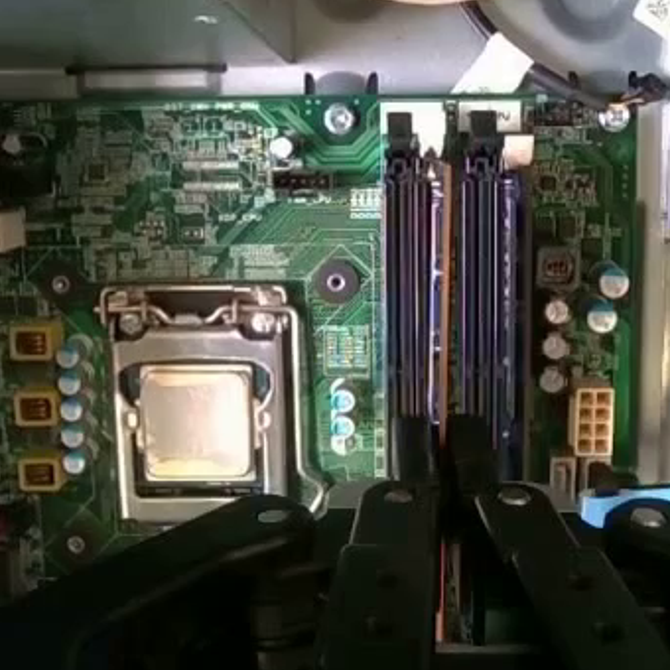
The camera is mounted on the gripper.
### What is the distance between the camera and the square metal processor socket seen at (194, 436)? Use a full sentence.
The distance between the lens and the square metal processor socket seen at (194, 436) is 211 mm.

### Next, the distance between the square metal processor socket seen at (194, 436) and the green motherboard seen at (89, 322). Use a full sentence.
The real-world distance between the square metal processor socket seen at (194, 436) and the green motherboard seen at (89, 322) is approximately 42 mm.

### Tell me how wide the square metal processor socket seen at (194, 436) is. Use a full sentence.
The real-world width of the square metal processor socket seen at (194, 436) is close to 31 mm.

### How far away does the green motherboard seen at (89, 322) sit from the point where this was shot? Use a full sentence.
As far as I can tell, the green motherboard seen at (89, 322) is 211 mm from the camera.

